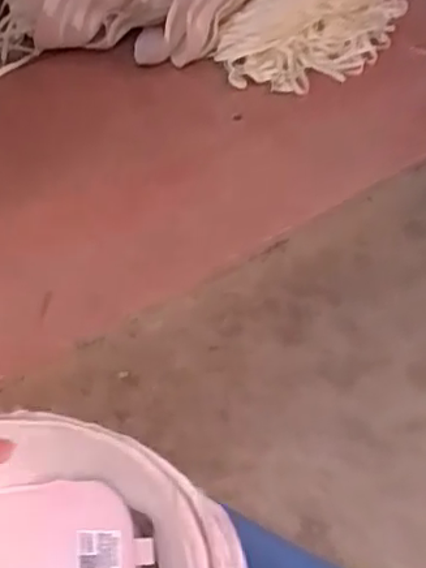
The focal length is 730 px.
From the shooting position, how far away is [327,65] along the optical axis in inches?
49.77

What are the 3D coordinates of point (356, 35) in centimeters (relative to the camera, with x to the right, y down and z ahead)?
(22.9, -39.9, 129.4)

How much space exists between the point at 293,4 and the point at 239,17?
0.097 meters

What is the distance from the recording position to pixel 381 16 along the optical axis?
1.361m

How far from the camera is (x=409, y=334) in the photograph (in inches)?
36.59

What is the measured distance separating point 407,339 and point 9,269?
0.499 metres

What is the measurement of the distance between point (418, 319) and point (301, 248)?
0.573 ft

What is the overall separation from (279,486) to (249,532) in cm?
10.6

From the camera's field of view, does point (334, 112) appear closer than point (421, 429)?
No

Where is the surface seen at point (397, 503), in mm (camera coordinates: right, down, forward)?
(193, 232, 767)

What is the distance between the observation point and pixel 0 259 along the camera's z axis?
912 millimetres

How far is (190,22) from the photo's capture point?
1208 millimetres

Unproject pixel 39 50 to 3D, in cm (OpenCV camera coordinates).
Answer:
(-27.8, -36.7, 119.5)

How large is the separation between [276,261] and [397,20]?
638 mm

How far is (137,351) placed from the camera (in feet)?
2.807

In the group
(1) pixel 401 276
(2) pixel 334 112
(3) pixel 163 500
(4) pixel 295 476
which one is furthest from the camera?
(2) pixel 334 112

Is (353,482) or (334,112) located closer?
(353,482)

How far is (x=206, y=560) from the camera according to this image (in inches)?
15.29

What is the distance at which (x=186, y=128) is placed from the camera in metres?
1.181

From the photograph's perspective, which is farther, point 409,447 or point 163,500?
point 409,447

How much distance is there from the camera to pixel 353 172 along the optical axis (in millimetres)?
1118

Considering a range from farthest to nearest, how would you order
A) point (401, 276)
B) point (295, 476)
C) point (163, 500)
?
point (401, 276)
point (295, 476)
point (163, 500)

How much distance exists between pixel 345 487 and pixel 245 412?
13.5cm
